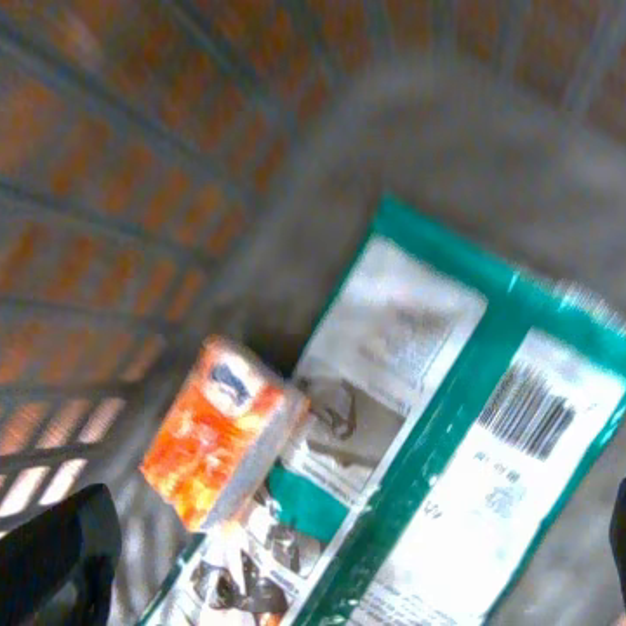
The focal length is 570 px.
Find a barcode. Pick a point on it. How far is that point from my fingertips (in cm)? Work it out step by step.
Where the fingertips would meet: pixel (363, 514), depth ≈ 9.5 cm
Barcode: pixel (527, 414), depth ≈ 24.8 cm
Forward = object depth - fingertip depth = 24.8 - 9.5 = 15.3 cm
Right of the fingertips ≈ 7.1 cm
Down from the fingertips ≈ 1.0 cm
Total distance = √(forward² + right² + down²) = √(15.3² + 7.1² + 1.0²) = 16.9 cm
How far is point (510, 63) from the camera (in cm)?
23.8
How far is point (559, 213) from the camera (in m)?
0.260
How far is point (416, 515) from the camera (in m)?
0.249
